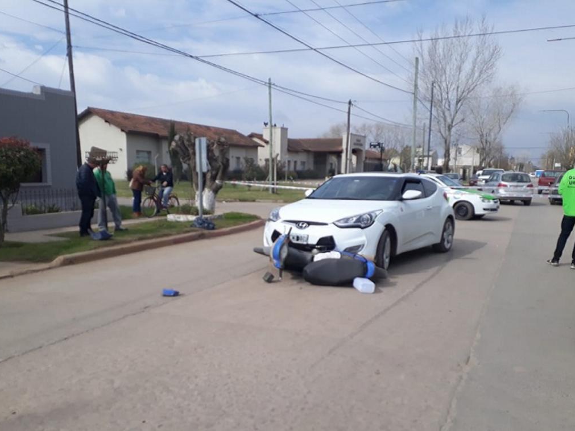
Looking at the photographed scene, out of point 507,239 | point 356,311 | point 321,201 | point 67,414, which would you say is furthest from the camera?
point 507,239

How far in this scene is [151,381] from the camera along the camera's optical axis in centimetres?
415

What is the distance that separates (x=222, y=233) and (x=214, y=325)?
7.23 m

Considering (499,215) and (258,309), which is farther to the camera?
(499,215)

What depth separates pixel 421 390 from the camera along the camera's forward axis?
13.3ft

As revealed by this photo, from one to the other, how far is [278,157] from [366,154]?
103 feet

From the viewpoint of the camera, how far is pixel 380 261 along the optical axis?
774cm

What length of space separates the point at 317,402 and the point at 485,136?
6037cm

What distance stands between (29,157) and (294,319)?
20.9 feet

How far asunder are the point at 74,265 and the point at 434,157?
75.9m

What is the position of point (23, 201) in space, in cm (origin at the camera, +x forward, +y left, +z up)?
(1440, 749, 41)

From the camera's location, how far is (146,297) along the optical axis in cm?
680

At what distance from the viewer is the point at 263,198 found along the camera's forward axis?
26.8 metres

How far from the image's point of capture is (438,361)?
15.2ft

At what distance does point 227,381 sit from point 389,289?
362 cm

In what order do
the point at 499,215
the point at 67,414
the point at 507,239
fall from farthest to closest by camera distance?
the point at 499,215, the point at 507,239, the point at 67,414

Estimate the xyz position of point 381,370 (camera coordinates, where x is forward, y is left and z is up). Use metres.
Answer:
(4.42, -0.81, -1.34)

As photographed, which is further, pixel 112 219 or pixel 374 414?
pixel 112 219

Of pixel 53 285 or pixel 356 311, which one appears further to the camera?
pixel 53 285

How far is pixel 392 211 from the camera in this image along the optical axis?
813 centimetres

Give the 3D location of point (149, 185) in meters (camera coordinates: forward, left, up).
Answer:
(16.04, 4.34, 0.96)

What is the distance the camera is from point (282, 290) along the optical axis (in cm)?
709

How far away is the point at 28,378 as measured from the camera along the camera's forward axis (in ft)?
13.8
